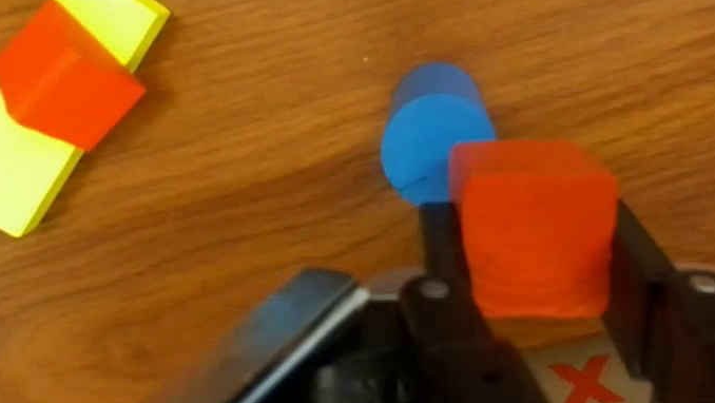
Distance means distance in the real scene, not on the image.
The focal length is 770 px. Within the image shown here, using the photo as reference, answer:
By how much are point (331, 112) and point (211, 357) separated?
14.4 centimetres

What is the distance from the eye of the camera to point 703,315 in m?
0.115

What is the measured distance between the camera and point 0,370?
11.35 inches

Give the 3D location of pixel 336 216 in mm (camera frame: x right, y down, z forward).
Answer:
(-7, 5, 254)

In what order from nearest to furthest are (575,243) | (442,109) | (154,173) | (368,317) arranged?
(368,317) → (575,243) → (442,109) → (154,173)

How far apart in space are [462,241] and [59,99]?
133mm

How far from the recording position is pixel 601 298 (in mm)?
153

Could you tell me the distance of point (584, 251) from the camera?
0.149 metres

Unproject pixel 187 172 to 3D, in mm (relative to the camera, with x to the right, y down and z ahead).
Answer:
(-55, -10, 256)

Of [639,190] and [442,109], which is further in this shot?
[639,190]

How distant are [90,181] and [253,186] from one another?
55mm

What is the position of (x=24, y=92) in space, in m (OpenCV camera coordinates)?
(-0.092, -0.031, 0.220)

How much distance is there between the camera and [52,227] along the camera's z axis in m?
0.268

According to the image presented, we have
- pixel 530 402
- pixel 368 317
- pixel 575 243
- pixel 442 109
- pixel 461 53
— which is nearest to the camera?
pixel 530 402

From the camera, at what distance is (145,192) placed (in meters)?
0.260

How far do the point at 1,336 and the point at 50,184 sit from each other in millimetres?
70

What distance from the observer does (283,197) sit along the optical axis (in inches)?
10.03

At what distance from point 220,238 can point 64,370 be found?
0.259 ft

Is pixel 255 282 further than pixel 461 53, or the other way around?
pixel 255 282

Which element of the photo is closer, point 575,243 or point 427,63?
point 575,243

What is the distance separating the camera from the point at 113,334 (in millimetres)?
278

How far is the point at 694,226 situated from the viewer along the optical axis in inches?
9.45

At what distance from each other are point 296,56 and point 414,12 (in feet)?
0.128
